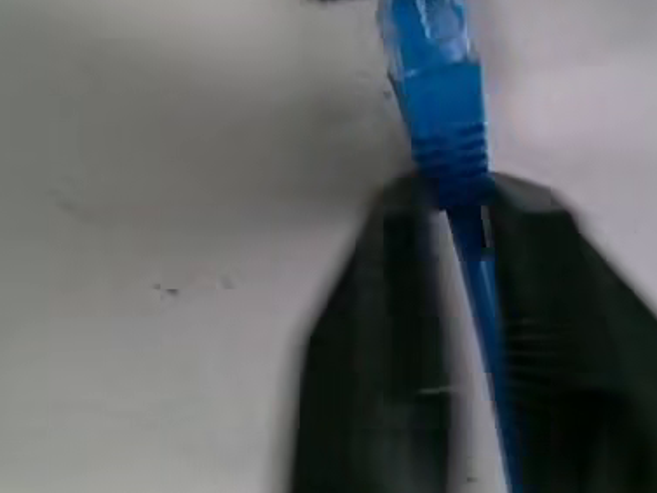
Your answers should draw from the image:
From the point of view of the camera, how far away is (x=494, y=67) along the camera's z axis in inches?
3.81

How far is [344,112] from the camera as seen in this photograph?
0.100m

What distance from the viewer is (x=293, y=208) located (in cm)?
10.5

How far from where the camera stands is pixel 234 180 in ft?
0.336

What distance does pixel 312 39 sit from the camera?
9.5cm

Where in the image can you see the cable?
(436, 93)

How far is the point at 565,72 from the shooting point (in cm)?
9.7

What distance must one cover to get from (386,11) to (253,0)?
0.071 feet

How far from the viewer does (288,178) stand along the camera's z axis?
103 millimetres

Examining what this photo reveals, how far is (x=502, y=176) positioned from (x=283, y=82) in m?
0.034

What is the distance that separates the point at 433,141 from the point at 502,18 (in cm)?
2.3

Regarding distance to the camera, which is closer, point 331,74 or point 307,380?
point 307,380

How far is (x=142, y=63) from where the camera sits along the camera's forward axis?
0.094 meters

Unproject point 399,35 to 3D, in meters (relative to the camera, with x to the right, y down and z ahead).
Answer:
(0.009, -0.025, 0.080)

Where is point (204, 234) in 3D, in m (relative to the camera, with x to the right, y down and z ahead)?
(-0.019, -0.002, 0.106)

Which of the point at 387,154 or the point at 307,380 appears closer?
the point at 307,380
